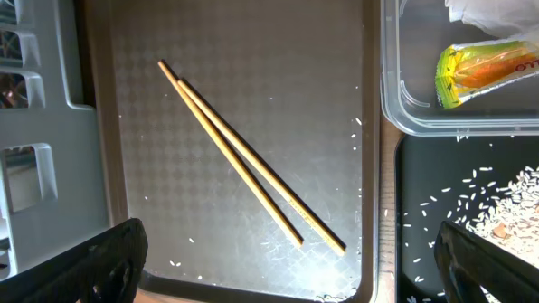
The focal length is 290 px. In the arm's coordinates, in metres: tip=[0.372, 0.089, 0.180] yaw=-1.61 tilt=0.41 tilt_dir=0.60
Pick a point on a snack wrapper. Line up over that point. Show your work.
Snack wrapper: at (481, 66)
Going straight down, the gripper lands at: (338, 157)
Gap right in the picture ≈ 0.107 m
Gap up in the picture ≈ 0.077 m
Picture right, in the arm's axes = (cos(yaw), sin(yaw)) = (cos(-1.61), sin(-1.61)) = (-0.039, -0.999)
Picture up, in the arm's axes = (-sin(yaw), cos(yaw)) = (0.999, -0.039)
Move = gap right · picture right + gap up · picture up = 0.107 · (-0.039, -0.999) + 0.077 · (0.999, -0.039) = (0.073, -0.110) m
Goal = tip + move = (0.372, 0.089) + (0.073, -0.110) = (0.445, -0.021) m
Distance to move = √(0.073² + (-0.110)²) = 0.132 m
Lined up to begin with (within 0.02 m)? 0.132 ≥ 0.02, so no
